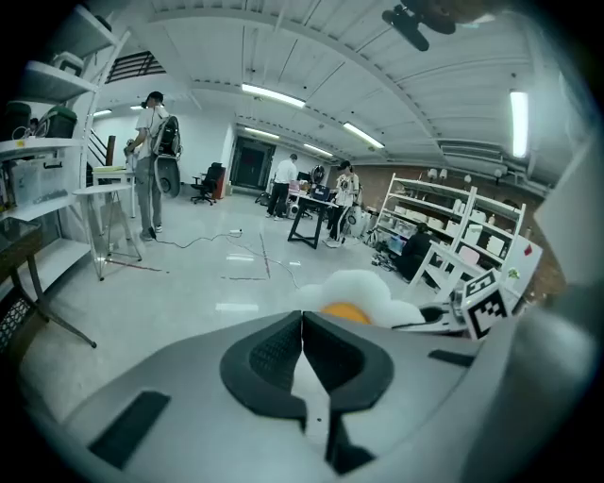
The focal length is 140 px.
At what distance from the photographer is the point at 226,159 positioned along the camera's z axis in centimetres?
436.7

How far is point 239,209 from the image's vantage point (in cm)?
346.8

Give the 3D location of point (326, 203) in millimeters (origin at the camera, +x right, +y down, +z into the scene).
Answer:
(356, -542, 1963)

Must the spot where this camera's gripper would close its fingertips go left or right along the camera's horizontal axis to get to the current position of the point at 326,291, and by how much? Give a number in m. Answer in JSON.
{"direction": "right", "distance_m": 0.047}

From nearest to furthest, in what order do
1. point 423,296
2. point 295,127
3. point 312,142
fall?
point 423,296, point 295,127, point 312,142

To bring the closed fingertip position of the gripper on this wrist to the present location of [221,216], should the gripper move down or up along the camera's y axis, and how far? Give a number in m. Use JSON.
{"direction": "up", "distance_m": 0.561}

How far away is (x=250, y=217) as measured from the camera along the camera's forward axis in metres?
3.082

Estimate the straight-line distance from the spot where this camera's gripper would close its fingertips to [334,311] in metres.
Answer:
0.188

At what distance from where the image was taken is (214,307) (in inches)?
33.04

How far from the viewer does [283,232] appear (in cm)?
268.9

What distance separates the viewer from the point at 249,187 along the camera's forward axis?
5.357 m

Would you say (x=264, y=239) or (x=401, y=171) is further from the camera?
(x=401, y=171)

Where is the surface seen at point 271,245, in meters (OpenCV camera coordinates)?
(-0.419, 0.059, 2.003)

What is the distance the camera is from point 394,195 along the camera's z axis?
3.224m

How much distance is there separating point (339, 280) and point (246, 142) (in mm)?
6399

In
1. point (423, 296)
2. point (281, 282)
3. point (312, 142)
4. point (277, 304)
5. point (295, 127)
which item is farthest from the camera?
point (312, 142)

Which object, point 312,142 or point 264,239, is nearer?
point 264,239

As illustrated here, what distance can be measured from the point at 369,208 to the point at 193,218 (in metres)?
4.625

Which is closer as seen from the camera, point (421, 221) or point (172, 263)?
point (172, 263)

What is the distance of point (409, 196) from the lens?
10.071 feet

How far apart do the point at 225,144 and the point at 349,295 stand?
5243mm

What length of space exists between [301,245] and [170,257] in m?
1.758

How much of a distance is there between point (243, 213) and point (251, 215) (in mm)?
202

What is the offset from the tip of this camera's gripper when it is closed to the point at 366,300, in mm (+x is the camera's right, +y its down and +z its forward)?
(118, 60, 138)

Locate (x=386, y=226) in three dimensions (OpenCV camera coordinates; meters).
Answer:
(2.207, -0.380, 3.357)

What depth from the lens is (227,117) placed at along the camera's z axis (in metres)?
3.245

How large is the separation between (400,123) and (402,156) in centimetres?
176.6
